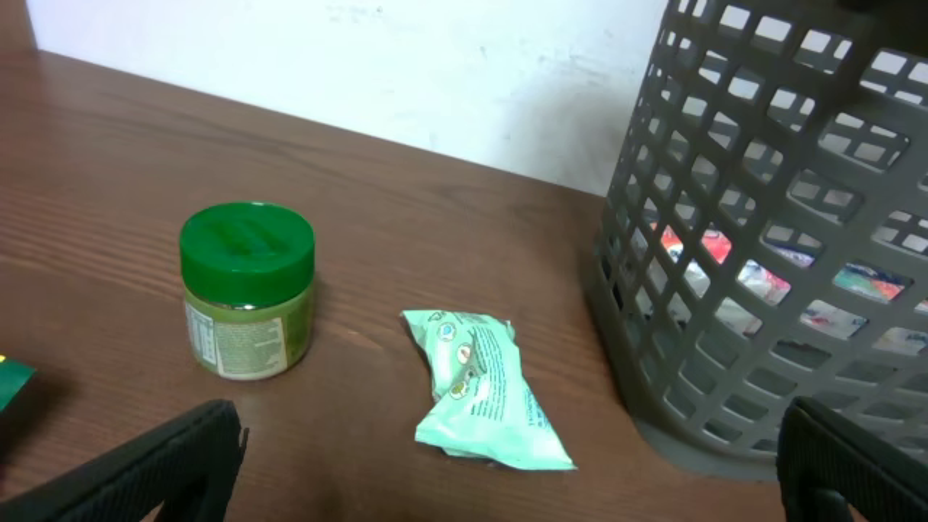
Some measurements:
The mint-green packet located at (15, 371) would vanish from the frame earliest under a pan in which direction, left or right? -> right
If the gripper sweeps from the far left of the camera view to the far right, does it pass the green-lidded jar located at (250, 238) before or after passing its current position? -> before
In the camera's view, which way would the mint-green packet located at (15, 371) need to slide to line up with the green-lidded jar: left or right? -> right
